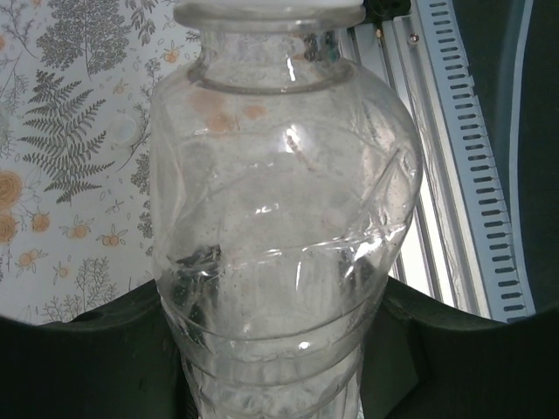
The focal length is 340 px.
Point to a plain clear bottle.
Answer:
[279, 217]

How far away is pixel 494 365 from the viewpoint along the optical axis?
0.147 feet

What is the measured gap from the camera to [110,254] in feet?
1.103

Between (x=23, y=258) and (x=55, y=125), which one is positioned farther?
(x=55, y=125)

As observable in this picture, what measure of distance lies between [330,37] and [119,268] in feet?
1.039

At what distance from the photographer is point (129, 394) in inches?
2.73

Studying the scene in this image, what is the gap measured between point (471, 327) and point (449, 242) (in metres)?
0.291

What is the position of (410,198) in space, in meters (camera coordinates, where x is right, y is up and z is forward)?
(0.129, 0.011, 0.329)

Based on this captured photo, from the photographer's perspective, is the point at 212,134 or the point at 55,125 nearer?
the point at 212,134

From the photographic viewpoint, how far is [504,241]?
1.055 ft

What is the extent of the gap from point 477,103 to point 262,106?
0.721ft

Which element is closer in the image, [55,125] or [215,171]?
[215,171]

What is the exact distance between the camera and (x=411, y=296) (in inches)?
3.49

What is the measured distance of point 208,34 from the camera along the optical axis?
34.4cm

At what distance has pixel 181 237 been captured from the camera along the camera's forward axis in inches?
12.80

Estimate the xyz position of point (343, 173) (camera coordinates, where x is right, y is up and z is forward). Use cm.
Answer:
(6.4, 3.5, 32.4)

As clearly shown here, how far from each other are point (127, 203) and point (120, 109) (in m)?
0.104

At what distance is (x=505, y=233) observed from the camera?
0.323 m
